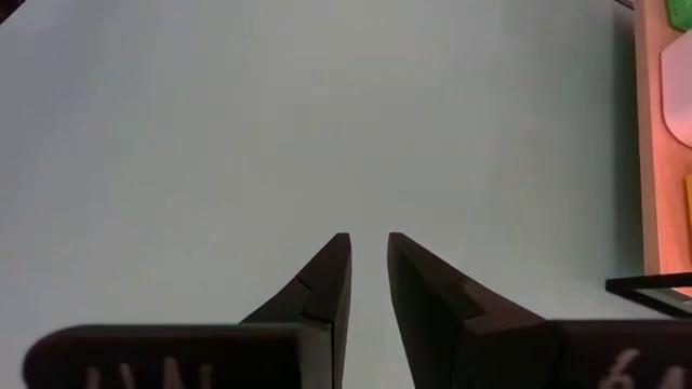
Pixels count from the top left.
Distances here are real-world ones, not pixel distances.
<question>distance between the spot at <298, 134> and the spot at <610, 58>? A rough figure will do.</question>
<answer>387 mm.</answer>
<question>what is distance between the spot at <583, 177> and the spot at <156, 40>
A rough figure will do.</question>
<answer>396 mm.</answer>
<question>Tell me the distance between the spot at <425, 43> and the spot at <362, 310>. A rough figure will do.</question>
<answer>254 mm.</answer>
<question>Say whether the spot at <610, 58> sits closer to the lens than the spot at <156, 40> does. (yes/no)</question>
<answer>No.</answer>
